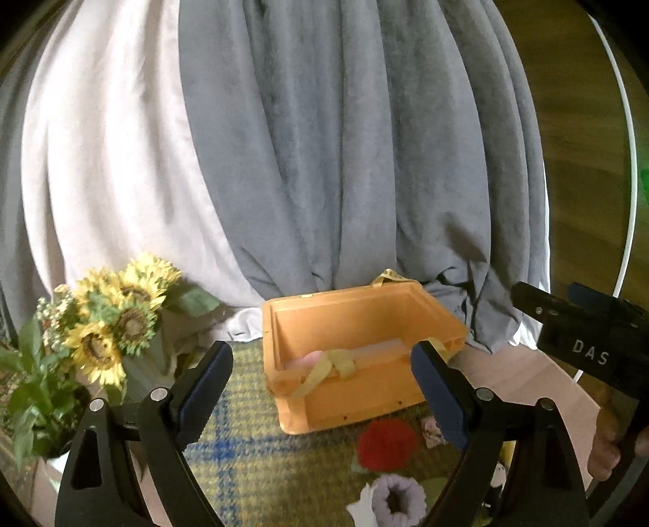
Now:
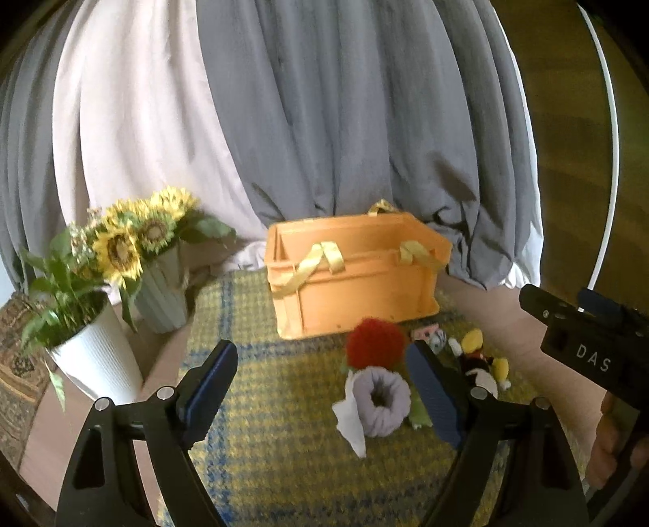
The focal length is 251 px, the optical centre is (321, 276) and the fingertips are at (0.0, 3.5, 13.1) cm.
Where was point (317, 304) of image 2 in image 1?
[323, 401]
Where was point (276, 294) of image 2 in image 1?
[279, 398]
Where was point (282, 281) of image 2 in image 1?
[287, 392]
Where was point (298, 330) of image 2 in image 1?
[302, 425]
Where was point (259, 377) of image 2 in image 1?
[266, 476]
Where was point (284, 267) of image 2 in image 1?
[290, 379]
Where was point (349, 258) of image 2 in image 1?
[360, 364]
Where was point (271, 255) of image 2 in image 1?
[271, 355]
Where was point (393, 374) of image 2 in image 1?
[408, 480]
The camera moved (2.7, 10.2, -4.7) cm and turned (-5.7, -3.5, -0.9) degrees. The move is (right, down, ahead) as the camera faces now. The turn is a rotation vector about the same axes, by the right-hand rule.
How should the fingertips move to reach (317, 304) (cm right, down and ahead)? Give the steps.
Match in image 1: (323, 401)
Lens distortion: too large to triangulate
Depth by eye ≈ 38.2 cm
Right of the camera = (x - centre x) × depth / focal length = (317 - 321) × 38.2 / 251 = -0.6 cm
Down from the camera = (y - centre y) × depth / focal length = (304 - 276) × 38.2 / 251 = 4.3 cm
From the fingertips = (right, down, depth) - fingertips = (-0.6, 4.3, 38.2) - (0.0, 3.5, 13.1) = (-0.6, 0.8, 25.1) cm
Would closing now pinch that exact spot? no
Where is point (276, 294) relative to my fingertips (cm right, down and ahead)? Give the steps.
Match in image 1: (279, 398)
Lens distortion: too large to triangulate
Depth by eye ≈ 36.2 cm
Right of the camera ≈ -6.6 cm
Down from the camera ≈ 2.8 cm
From the fingertips = (right, down, depth) - fingertips = (-6.6, 2.8, 36.2) - (0.0, 3.5, 13.1) = (-6.6, -0.7, 23.1) cm
Would closing now pinch that exact spot? no
